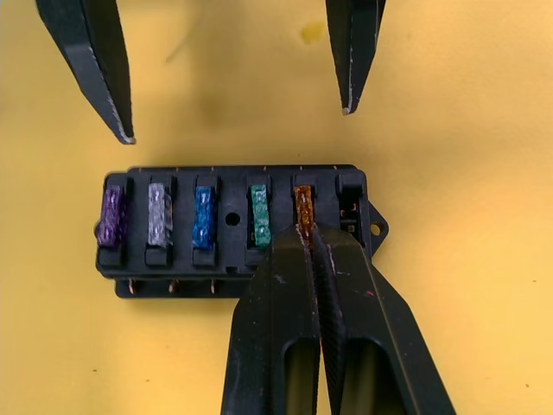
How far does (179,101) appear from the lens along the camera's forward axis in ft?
0.482

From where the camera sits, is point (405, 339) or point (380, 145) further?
point (380, 145)

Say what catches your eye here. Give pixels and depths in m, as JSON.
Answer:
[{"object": "orange fuse", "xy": [302, 205], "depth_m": 0.106}]

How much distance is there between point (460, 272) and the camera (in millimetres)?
125

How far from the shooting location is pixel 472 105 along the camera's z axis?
0.469 ft

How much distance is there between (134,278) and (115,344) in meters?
0.032

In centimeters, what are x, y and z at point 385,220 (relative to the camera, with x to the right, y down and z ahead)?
(4.3, 0.5, 13.1)

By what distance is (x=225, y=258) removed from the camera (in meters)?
0.106

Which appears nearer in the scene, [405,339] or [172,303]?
[405,339]

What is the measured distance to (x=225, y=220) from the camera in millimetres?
110

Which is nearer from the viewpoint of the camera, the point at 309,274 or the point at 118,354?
the point at 309,274

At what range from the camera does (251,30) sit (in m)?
0.158

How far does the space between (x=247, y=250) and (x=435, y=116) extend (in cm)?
10.0

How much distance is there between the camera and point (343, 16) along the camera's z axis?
9.8 cm

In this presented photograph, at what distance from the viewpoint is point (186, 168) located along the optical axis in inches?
5.21

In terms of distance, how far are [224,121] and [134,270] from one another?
72 mm

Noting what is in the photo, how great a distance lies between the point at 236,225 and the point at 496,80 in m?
0.131

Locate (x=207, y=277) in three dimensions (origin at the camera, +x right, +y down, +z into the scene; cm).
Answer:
(-2.2, 2.3, 10.8)
